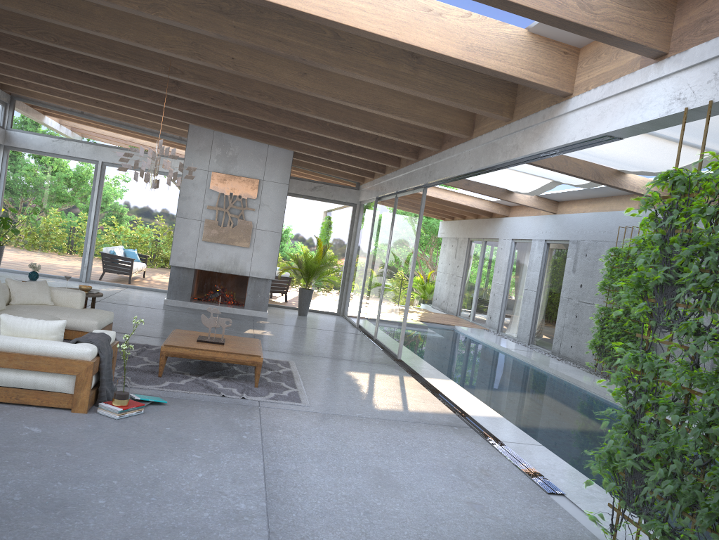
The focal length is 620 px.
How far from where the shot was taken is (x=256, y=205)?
482 inches

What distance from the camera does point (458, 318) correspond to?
61.8 feet

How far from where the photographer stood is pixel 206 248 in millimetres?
12115

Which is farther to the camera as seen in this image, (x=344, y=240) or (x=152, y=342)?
(x=344, y=240)

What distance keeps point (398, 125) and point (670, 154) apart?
11.6ft

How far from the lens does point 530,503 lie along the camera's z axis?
4.47m

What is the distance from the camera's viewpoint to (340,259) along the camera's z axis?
48.5 feet

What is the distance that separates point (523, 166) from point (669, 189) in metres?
6.89

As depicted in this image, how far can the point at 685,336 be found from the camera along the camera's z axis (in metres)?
3.44

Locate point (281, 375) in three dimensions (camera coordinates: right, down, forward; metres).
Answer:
(-0.92, 1.25, 7.34)

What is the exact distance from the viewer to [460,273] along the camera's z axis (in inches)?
770

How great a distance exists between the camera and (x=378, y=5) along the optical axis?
478 cm

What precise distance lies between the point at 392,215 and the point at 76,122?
7356 millimetres

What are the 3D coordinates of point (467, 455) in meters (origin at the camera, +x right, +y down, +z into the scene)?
(0.93, 1.60, 5.37)

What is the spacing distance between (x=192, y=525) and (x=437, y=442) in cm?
278

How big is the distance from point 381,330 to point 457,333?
15.4 ft

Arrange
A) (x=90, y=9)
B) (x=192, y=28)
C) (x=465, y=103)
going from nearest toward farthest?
1. (x=192, y=28)
2. (x=465, y=103)
3. (x=90, y=9)

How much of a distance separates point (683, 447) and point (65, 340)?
22.0 feet

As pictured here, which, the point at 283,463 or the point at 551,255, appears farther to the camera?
the point at 551,255

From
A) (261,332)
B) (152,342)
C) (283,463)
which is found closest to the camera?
(283,463)

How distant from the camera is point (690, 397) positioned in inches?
133

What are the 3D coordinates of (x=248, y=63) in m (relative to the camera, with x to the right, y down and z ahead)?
(-1.24, -2.29, 6.91)

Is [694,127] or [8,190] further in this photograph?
[8,190]
